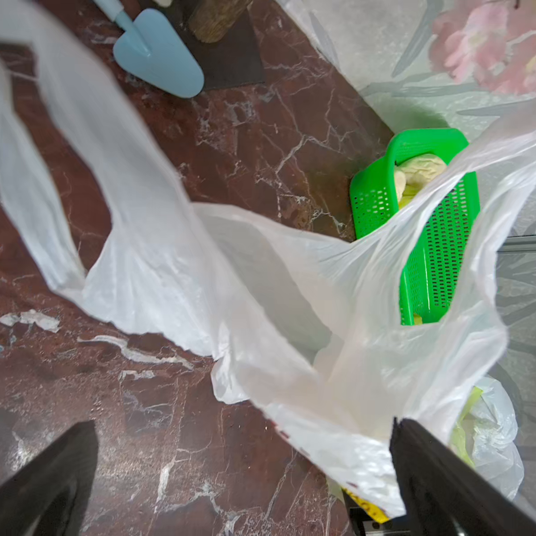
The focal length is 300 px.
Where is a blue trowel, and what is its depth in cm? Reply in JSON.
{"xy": [152, 54], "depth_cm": 32.2}
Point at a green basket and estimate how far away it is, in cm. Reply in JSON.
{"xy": [429, 276], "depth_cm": 62.0}
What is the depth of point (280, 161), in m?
0.426
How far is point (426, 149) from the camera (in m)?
0.507
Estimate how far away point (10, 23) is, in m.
0.262
